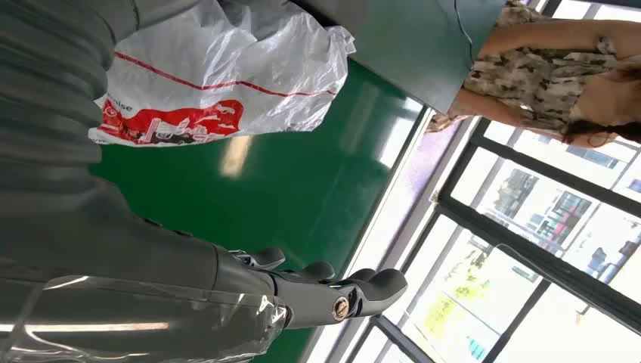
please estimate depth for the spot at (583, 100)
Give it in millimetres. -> 792
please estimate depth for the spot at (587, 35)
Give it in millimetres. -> 766
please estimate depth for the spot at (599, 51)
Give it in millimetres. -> 763
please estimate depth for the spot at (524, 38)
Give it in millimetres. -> 818
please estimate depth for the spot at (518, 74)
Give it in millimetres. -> 840
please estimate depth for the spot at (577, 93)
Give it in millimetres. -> 797
